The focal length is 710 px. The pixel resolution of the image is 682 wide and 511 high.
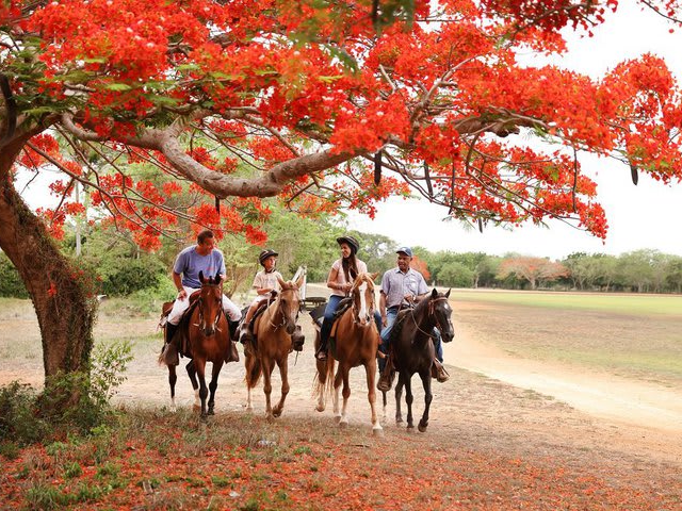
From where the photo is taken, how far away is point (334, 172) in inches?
438

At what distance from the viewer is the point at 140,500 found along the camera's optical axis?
19.4ft

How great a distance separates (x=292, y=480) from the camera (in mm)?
6620

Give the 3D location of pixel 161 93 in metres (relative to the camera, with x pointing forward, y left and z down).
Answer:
(6.79, 1.72, -1.56)

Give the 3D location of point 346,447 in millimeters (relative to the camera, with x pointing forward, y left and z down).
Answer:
(8125, -68, 2211)

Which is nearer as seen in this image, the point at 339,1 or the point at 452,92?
the point at 339,1

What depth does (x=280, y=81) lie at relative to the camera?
21.1 ft

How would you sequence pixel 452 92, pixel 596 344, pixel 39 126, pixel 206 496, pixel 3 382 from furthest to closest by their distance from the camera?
pixel 596 344 > pixel 3 382 > pixel 452 92 > pixel 39 126 > pixel 206 496

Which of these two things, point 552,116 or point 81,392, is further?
point 81,392

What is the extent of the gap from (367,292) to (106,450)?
3628mm

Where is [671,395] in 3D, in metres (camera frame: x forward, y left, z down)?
(14.77, -6.96, 2.95)

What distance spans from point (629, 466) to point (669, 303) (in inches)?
2678

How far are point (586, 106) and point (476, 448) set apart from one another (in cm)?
457

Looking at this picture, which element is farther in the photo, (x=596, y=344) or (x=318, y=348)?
(x=596, y=344)

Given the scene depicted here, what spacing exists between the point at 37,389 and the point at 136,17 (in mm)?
8044

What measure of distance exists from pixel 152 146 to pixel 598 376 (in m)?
14.0

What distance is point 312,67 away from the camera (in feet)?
22.6

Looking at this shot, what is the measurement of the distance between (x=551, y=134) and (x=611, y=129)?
3.11 ft

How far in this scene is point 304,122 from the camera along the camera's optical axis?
794cm

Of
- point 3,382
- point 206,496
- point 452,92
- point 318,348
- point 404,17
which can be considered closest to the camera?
point 404,17

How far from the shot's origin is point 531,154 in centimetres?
945

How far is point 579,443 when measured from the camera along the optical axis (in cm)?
958

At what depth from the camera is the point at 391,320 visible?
1054 cm
